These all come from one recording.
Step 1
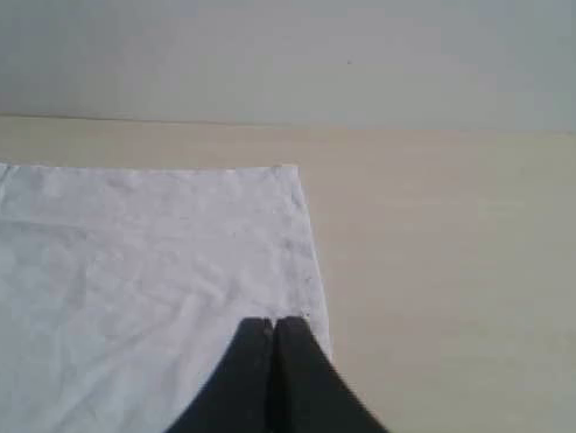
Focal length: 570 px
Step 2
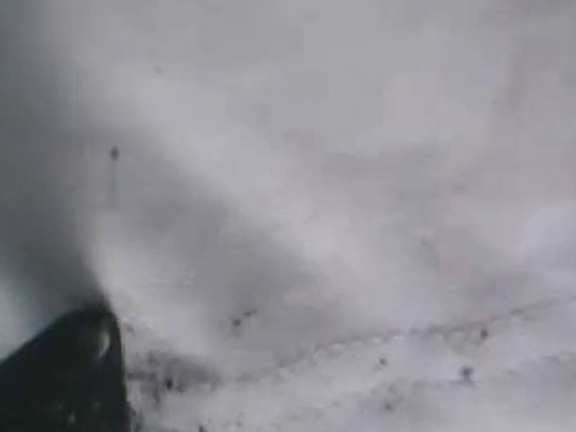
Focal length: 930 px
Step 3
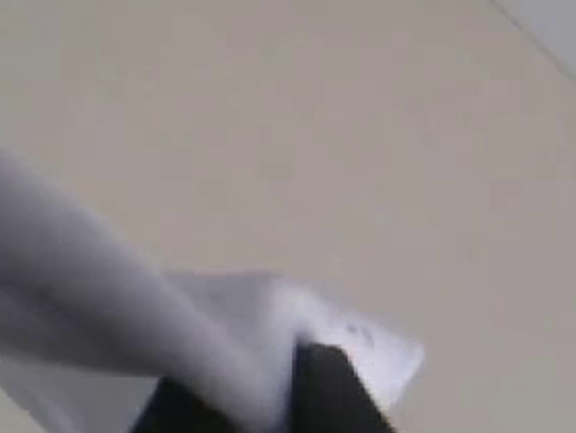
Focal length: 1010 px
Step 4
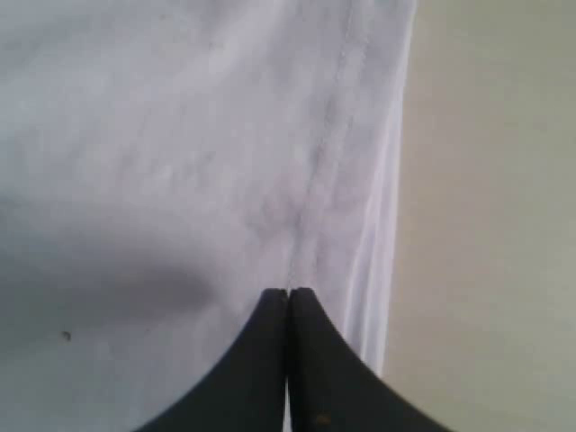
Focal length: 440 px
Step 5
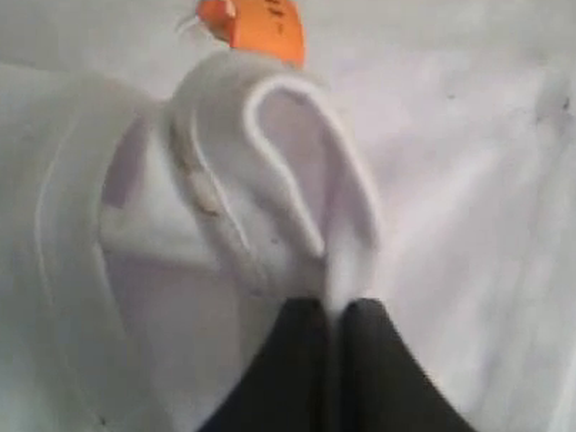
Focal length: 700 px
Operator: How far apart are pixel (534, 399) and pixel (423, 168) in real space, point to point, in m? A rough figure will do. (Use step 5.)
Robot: 0.07
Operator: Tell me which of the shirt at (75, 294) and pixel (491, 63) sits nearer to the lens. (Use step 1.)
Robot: shirt at (75, 294)
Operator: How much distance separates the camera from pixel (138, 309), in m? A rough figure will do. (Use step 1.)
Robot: 0.40
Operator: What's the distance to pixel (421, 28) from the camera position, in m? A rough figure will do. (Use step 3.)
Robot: 0.61
